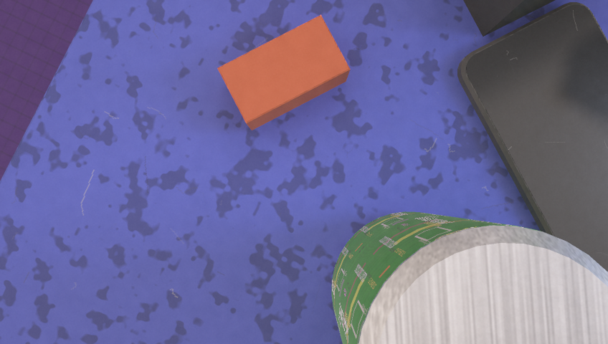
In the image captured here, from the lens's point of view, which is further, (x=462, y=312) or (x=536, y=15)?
(x=536, y=15)

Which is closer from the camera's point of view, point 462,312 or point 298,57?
point 462,312

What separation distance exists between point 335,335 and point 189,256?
3.14 inches

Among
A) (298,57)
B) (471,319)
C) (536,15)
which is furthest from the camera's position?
(536,15)

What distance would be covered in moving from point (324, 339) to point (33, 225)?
15.1 centimetres

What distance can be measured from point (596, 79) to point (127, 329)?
25.4 centimetres

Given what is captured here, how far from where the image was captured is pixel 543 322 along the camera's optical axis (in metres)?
0.11

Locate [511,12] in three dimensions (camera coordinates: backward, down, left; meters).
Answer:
(-0.199, -0.069, -0.090)

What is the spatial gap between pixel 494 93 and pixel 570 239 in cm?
7.7

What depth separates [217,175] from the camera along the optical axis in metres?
0.22

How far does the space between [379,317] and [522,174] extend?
0.449ft

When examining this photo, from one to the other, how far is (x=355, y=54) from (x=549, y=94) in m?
0.09

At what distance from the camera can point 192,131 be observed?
8.84 inches

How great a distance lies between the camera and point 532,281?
112 millimetres

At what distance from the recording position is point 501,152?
0.717 feet

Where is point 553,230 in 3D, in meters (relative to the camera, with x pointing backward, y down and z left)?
(-0.214, 0.027, -0.117)

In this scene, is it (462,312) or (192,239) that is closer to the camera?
(462,312)

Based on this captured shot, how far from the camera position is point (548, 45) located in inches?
8.59

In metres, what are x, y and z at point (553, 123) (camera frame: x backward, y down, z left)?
(-0.216, -0.023, -0.118)

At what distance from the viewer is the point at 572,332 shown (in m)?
0.11

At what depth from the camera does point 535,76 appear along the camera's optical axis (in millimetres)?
218

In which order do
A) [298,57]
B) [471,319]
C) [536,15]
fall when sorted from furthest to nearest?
[536,15]
[298,57]
[471,319]

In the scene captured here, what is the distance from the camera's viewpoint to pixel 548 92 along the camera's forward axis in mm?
217
